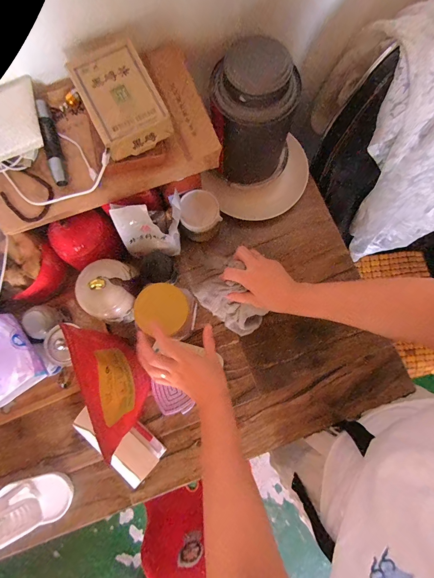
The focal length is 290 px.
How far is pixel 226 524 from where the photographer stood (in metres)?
0.31

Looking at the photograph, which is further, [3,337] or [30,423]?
[30,423]

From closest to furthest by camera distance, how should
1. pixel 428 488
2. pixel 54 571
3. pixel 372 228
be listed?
pixel 428 488 < pixel 372 228 < pixel 54 571

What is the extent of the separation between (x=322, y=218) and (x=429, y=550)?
0.58 metres

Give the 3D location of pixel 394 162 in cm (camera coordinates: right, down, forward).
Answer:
(33.8, -24.2, 55.9)

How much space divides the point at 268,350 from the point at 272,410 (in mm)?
122

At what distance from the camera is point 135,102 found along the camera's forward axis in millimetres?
408

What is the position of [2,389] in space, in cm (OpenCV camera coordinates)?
(-34.0, 15.9, 46.5)

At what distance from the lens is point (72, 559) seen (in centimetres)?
119.3

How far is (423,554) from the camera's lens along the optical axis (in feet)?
0.66

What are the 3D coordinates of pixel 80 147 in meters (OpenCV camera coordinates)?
(-0.213, -0.220, 0.454)

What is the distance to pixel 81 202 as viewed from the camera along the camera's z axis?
1.497ft

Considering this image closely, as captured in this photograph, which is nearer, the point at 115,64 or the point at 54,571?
the point at 115,64

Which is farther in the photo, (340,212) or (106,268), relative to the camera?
(340,212)

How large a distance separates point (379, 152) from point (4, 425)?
92.1cm

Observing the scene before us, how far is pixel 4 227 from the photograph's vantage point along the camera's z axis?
443mm

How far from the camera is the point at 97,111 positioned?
1.341ft

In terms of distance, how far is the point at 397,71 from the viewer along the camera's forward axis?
0.45 metres

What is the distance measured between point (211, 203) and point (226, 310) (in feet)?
0.73

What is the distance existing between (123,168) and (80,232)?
16.9cm

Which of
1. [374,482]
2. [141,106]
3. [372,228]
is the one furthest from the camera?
[372,228]

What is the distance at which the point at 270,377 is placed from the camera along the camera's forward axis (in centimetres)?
61.3

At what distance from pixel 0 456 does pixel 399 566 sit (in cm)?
69.4
